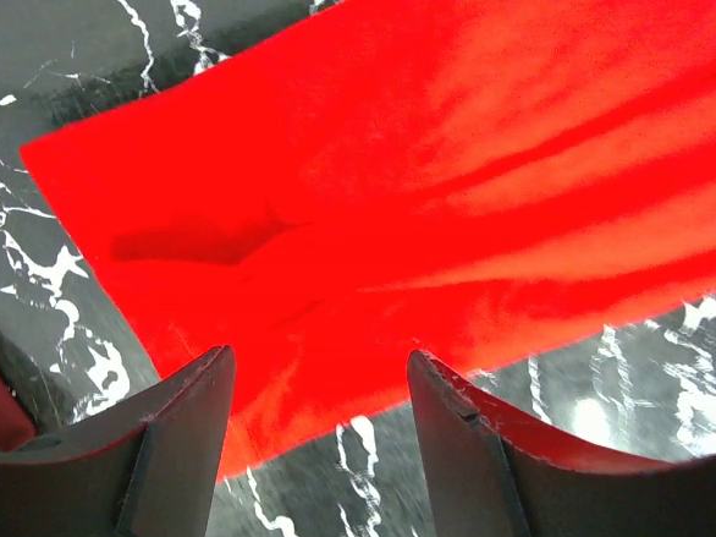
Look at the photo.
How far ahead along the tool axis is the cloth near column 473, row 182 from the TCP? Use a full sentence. In the pointing direction, the distance still to close between the jaws and the cloth near column 473, row 182 is 8.9 centimetres.
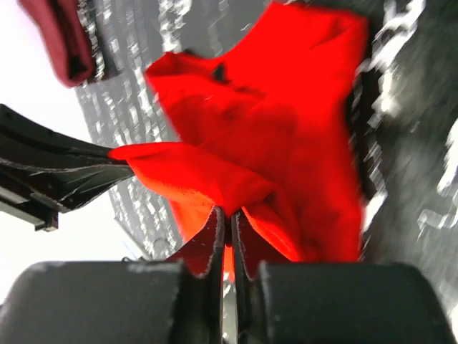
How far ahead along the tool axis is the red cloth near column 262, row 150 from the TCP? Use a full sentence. In the pointing direction, the distance still to close between the jaws and the red cloth near column 262, row 150 is 6.8 centimetres.
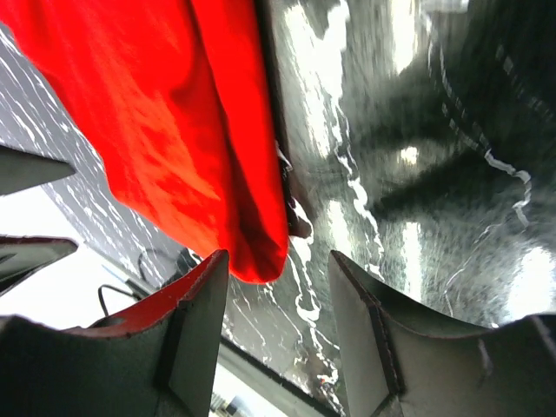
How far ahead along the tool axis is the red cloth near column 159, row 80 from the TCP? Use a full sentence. In the pointing direction, the distance still to close between the jaws and the red cloth near column 159, row 80 is 4.4 centimetres.
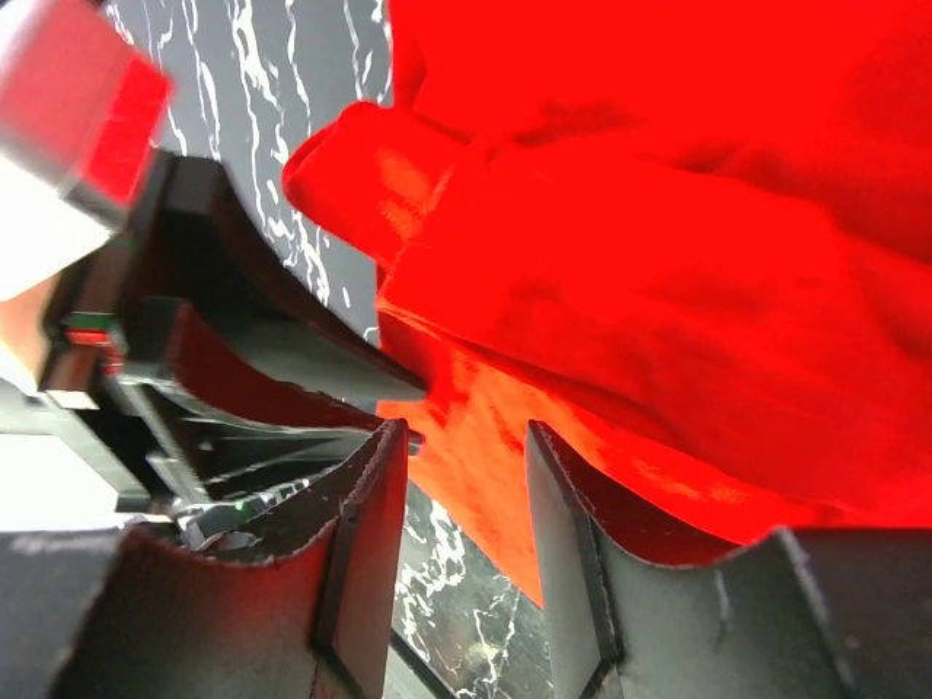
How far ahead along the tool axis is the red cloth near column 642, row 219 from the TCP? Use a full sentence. In the pointing direction, the distance still to close between the jaws and the red cloth near column 642, row 219 is 1.2 centimetres.
